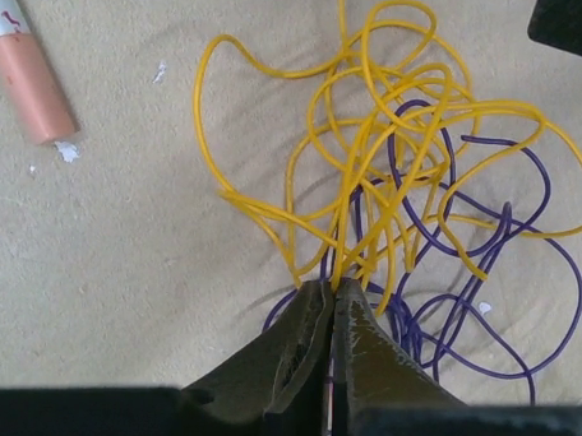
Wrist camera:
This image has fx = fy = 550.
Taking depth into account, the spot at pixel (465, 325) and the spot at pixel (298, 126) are 0.107 m apart.
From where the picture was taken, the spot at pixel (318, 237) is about 0.182 m away.
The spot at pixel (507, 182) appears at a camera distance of 0.215 m.
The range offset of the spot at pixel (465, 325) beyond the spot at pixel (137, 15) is 0.045 m.
